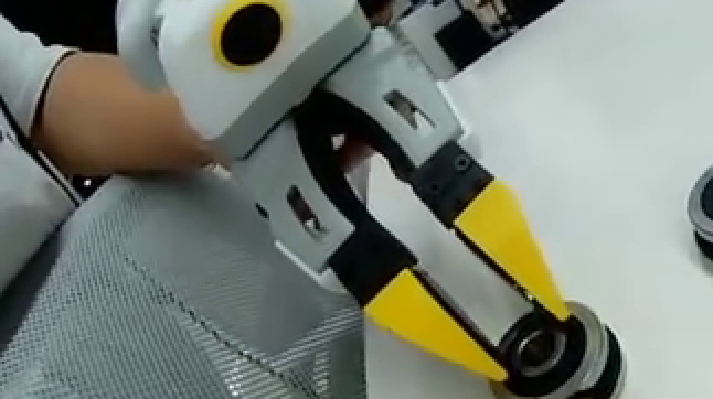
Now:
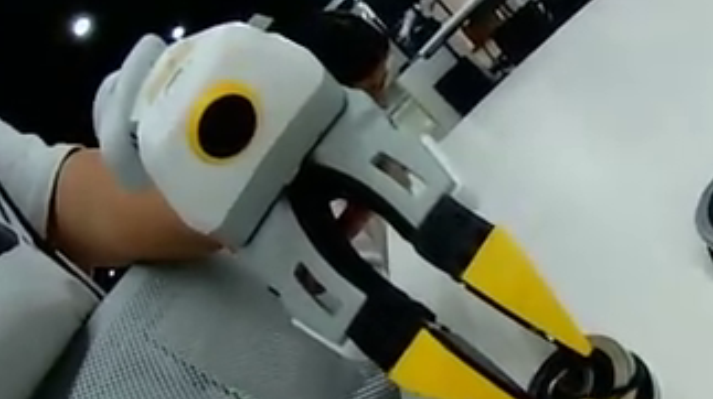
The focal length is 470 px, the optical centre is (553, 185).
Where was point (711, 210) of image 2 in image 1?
[705, 197]
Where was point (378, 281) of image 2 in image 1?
[366, 216]
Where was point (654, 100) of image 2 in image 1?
[660, 81]
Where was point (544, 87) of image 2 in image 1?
[549, 51]
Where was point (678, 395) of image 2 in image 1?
[653, 375]
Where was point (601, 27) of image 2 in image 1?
[615, 2]
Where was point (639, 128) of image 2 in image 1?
[641, 107]
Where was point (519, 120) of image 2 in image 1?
[520, 80]
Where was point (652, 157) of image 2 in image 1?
[650, 137]
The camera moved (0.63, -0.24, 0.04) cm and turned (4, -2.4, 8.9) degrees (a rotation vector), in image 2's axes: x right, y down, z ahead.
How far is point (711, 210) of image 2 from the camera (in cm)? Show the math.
In image 1: (705, 197)
Lens distortion: small
With the camera's turn undone = (705, 197) rotated by (-4, 2.4, -8.9) degrees = (730, 205)
Parallax in x = 730 - 711 = 19 px
Pixels from centre = 730 - 553 = 177 px
Depth = (focal length * move right - pixels from centre * move ahead) / parallax = (470 * 0.63 - 177 * 0.04) / 19 = (296.1 - 7.08) / 19 = 289.02 / 19 = 15.2 cm
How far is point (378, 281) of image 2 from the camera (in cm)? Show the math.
In image 1: (366, 216)
Lens distortion: too large to triangulate
Depth: about 15.6 cm
